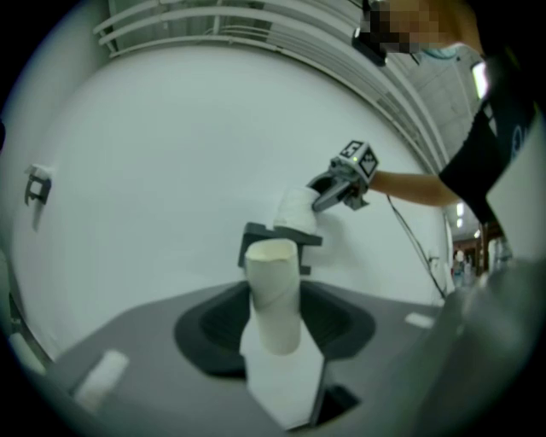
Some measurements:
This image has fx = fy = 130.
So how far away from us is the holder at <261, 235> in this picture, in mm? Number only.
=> 236
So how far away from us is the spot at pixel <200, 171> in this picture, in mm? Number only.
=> 307
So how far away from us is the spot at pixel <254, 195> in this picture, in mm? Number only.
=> 340
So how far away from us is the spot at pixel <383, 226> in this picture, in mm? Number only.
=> 504
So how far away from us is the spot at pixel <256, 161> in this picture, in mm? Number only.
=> 363
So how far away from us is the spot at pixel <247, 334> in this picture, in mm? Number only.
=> 255
